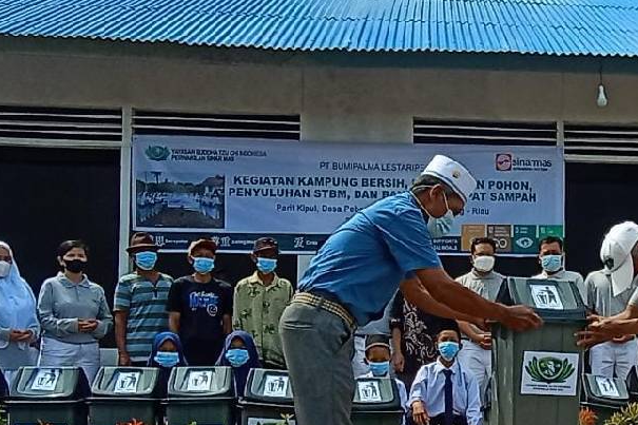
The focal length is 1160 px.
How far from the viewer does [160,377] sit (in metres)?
6.53

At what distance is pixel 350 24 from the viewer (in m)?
9.27

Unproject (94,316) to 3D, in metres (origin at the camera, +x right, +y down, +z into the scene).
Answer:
(-1.52, 0.70, 7.99)

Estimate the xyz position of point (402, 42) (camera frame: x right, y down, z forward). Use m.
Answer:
(0.61, -1.25, 8.51)

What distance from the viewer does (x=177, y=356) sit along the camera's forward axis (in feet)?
23.8

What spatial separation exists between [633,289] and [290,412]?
6.43 feet

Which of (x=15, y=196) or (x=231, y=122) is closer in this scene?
(x=231, y=122)

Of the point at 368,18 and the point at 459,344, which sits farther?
the point at 368,18

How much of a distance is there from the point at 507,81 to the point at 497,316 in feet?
15.1

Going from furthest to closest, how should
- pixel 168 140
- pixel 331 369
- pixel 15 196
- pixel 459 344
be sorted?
1. pixel 15 196
2. pixel 168 140
3. pixel 459 344
4. pixel 331 369

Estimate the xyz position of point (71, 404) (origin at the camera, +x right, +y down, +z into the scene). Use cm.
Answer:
(-129, 100, 621)

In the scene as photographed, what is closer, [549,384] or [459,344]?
[549,384]

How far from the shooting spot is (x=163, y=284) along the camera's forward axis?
7.89 metres

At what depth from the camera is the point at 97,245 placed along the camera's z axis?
39.2ft

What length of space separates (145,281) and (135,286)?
0.24 feet

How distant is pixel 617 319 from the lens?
5.30 m

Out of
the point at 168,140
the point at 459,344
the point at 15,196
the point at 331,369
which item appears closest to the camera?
the point at 331,369

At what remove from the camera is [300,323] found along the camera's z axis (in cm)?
466

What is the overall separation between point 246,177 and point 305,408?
14.8 feet

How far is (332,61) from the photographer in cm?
834

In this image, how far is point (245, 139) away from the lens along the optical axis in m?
9.05

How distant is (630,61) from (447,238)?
6.45 feet

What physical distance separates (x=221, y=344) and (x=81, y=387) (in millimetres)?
1597
